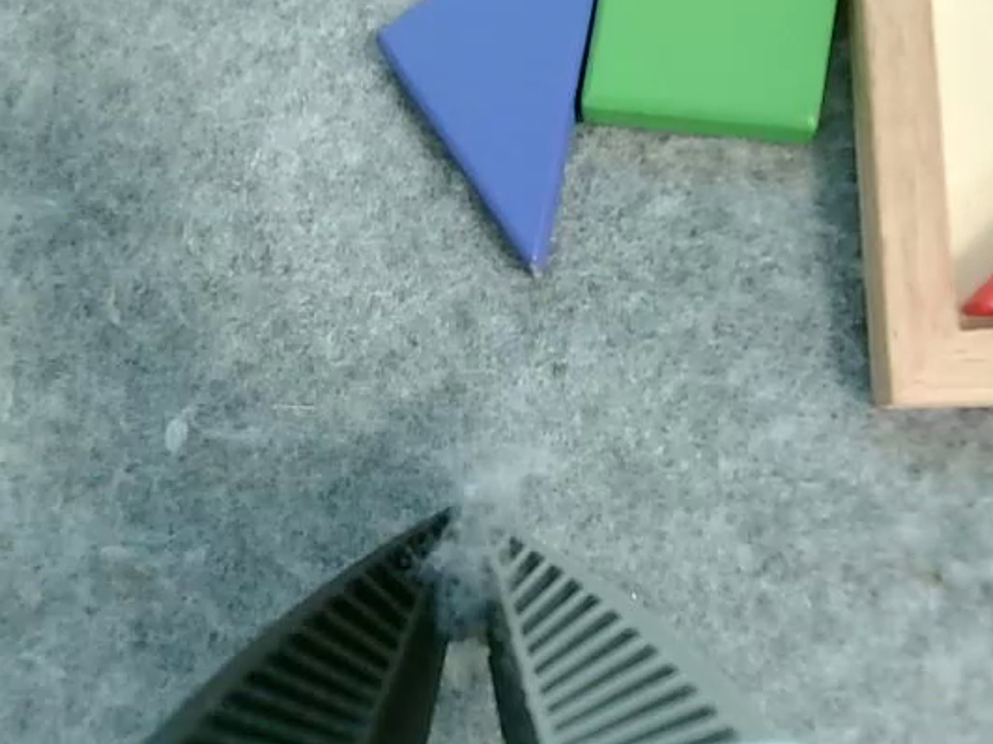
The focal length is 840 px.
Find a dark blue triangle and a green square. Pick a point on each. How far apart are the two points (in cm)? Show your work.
Dark blue triangle: pixel (503, 85), depth ≈ 13.4 cm
Green square: pixel (713, 38), depth ≈ 12.8 cm
Gap in the image plane ≈ 3.2 cm
Depth gap = 13.4 - 12.8 = 0.6 cm
Distance = √(gap in the image plane² + depth gap²) = √(3.2² + 0.6²) = 3.3 cm
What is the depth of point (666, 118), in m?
0.130
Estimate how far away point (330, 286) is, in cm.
14.4
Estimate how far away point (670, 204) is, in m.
0.135
